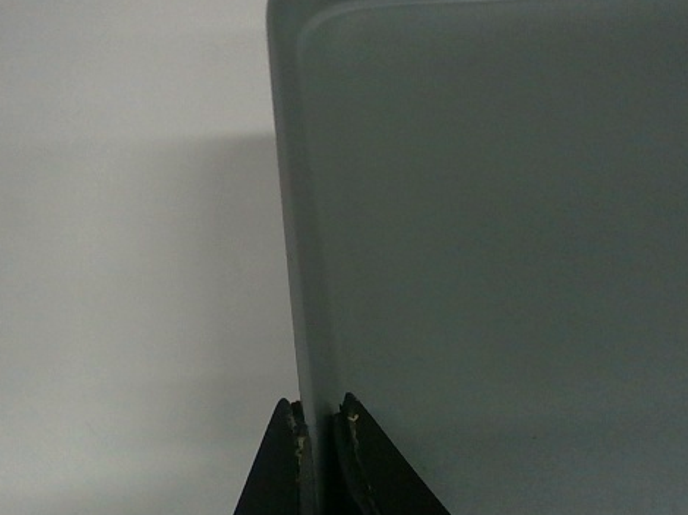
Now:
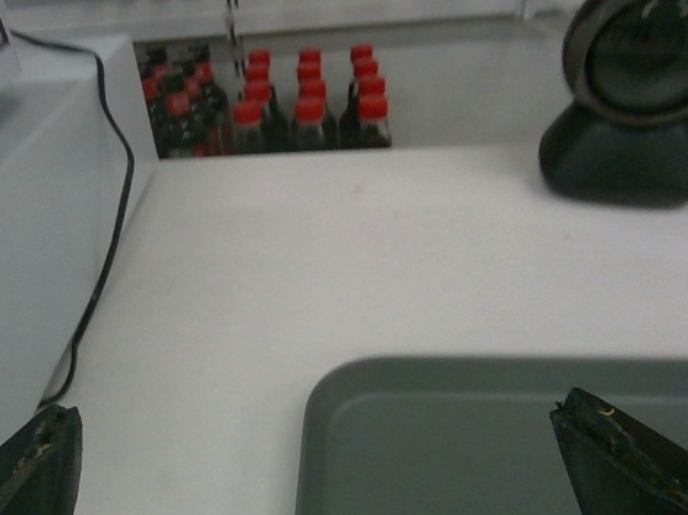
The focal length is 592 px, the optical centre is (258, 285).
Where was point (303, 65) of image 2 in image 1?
out of view
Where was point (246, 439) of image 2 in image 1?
[96, 171]
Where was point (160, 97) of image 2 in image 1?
out of view
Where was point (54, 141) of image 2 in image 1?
out of view
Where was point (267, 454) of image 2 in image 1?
[120, 182]
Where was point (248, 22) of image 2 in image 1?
out of view
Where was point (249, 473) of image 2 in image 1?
[103, 200]
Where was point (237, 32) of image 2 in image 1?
out of view
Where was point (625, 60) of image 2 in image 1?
out of view
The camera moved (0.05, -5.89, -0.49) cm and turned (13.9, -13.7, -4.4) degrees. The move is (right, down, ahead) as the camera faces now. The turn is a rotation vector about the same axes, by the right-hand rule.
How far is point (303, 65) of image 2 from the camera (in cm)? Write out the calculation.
Match in image 1: out of view, so can't triangulate
Depth: about 78.2 cm
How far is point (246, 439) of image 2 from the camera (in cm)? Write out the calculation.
Match in image 1: (96, 171)
Lens distortion: small
With the camera's turn undone = (96, 171) rotated by (-13.9, 13.7, 4.4) degrees = (247, 312)
Shift in y = 312 - 439 = -127 px
Pixels from centre = 312 - 285 = 27 px
Depth = (focal length * move down - pixels from centre * move ahead) / shift = (592 * (-5.89) - 27 * (-0.49)) / (-127) = (-3486.88 - (-13.23)) / (-127) = -3473.65 / (-127) = 27.4 cm
